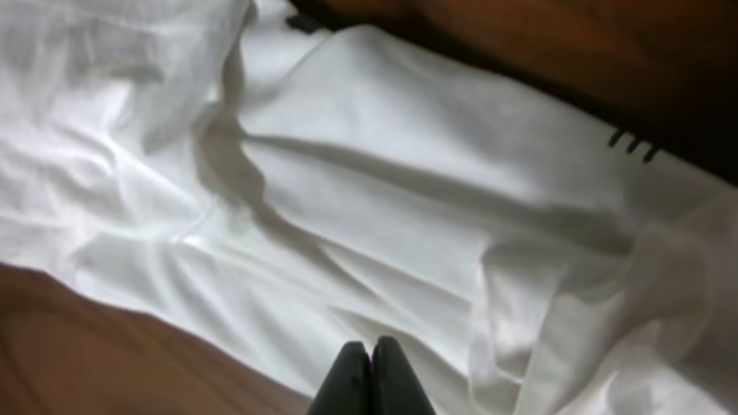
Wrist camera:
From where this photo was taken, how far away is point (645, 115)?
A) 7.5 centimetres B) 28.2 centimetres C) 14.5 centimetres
C
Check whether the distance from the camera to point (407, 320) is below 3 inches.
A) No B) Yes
A
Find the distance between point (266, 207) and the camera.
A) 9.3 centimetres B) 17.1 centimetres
B
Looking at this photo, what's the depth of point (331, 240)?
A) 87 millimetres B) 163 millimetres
B
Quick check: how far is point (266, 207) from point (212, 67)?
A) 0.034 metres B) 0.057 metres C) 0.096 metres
B
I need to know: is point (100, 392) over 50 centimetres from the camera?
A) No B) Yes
A
